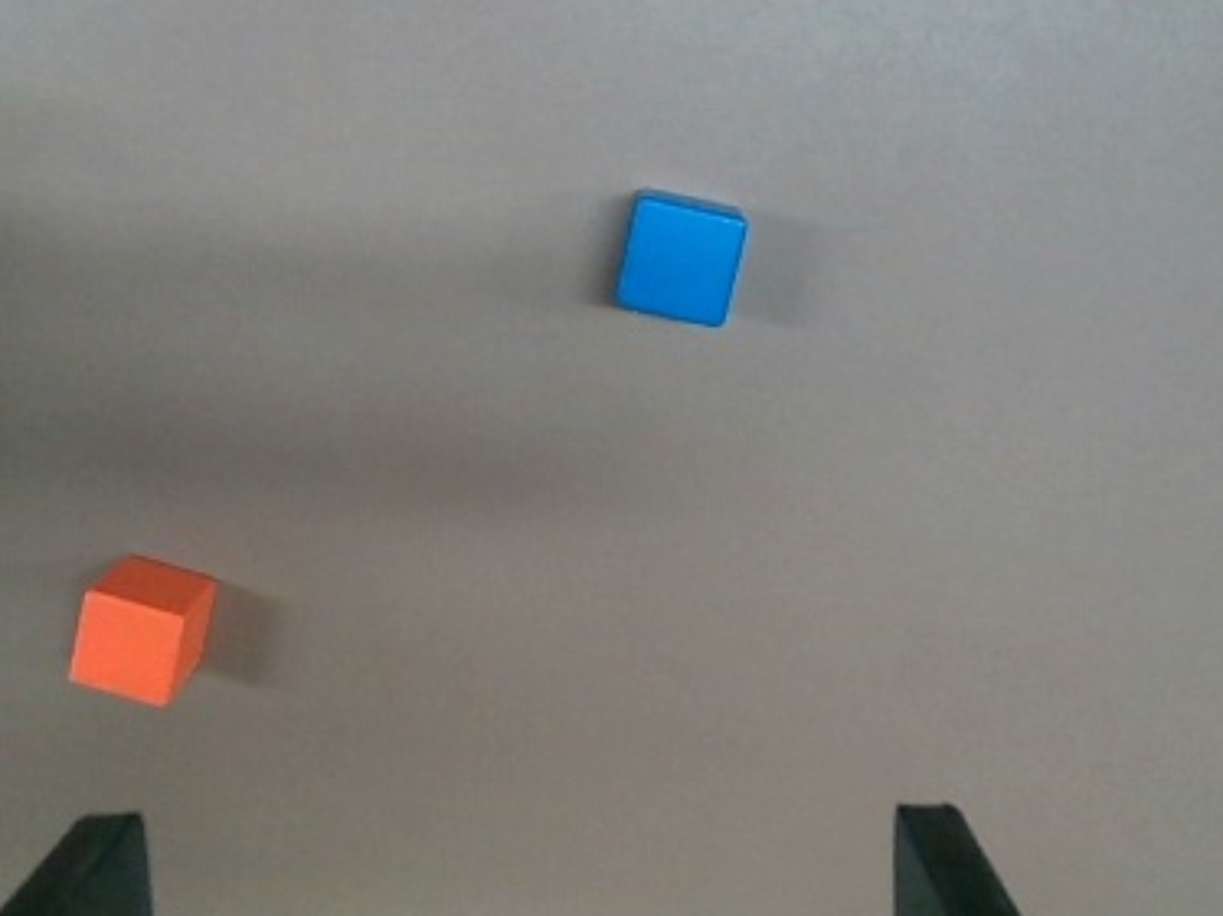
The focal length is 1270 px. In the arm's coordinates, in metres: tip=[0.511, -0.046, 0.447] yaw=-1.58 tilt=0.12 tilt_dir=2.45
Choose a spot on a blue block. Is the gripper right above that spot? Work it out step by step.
Blue block: pixel (681, 263)
Spot straight below the gripper: (641, 312)
Error right in the picture ~ 0.018 m
Error up in the picture ~ 0.021 m
Picture right, in the arm's axes = (cos(yaw), sin(yaw)) = (cos(-1.58), sin(-1.58)) = (-0.009, -1.000)
Picture up, in the arm's axes = (-sin(yaw), cos(yaw)) = (1.000, -0.009)
Move = error right * picture right + error up * picture up = 0.018 * (-0.009, -1.000) + 0.021 * (1.000, -0.009) = (0.021, -0.018) m
Goal = tip + move = (0.511, -0.046) + (0.021, -0.018) = (0.532, -0.064) m
Distance to move = sqrt(0.021**2 + (-0.018)**2) = 0.028 m
Lined up (within 0.02 m)? 0.028 >= 0.02, so no
